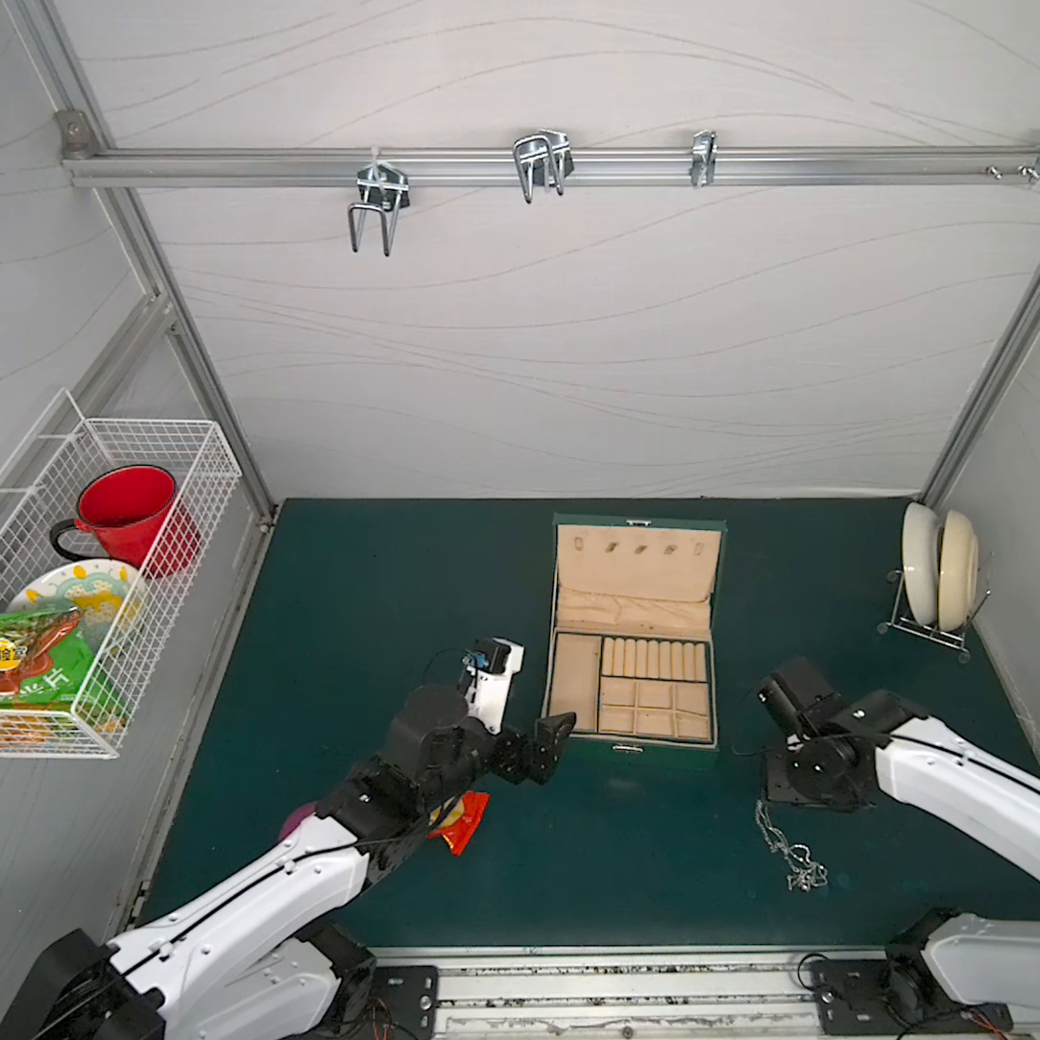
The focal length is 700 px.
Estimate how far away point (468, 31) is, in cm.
74.3
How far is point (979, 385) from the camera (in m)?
1.084
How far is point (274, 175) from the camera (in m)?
0.797
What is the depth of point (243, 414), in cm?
111.9
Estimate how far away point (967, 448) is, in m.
1.156
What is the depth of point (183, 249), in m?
0.910
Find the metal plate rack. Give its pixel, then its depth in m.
(901, 620), 1.040 m
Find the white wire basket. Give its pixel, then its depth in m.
(33, 626), 0.566 m
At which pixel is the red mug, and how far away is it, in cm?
(130, 513), 67.1 cm
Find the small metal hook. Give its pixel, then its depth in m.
(704, 157), 0.805 m
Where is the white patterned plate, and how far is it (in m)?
(106, 592), 0.685 m
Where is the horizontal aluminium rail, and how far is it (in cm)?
(558, 165), 75.4 cm
